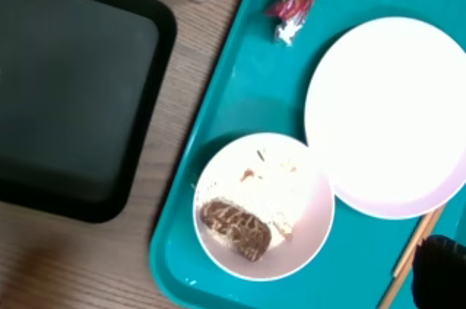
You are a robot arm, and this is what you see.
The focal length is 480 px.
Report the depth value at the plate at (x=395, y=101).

The depth is 0.454 metres.

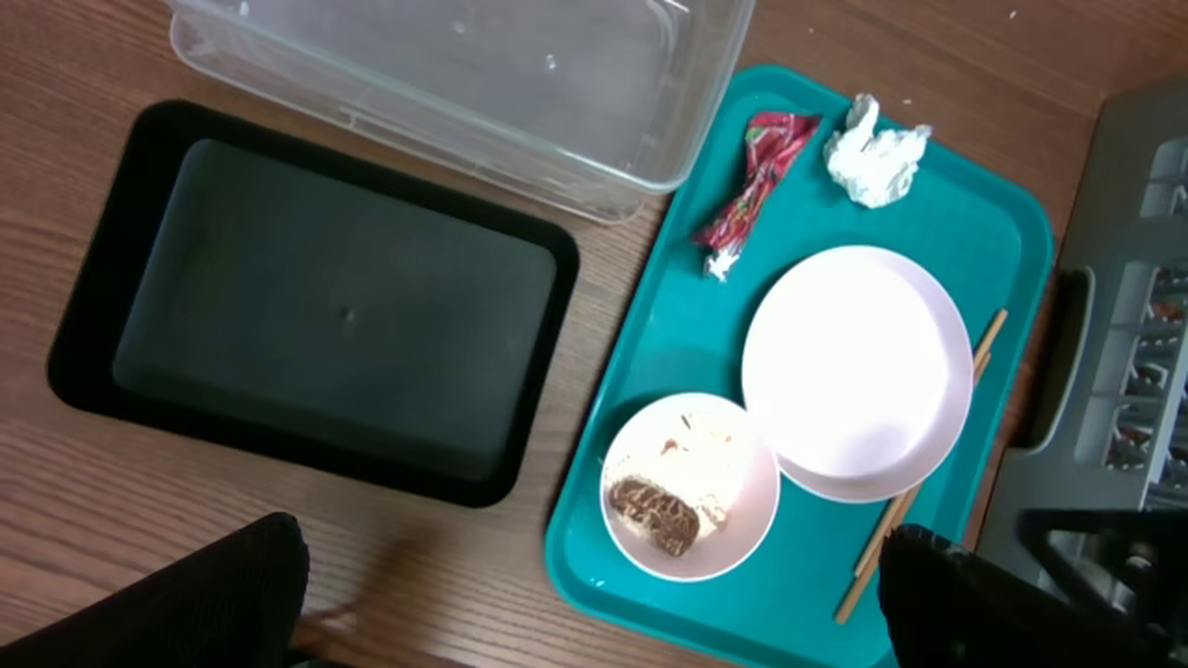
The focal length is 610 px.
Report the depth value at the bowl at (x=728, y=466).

The depth is 0.415 metres.

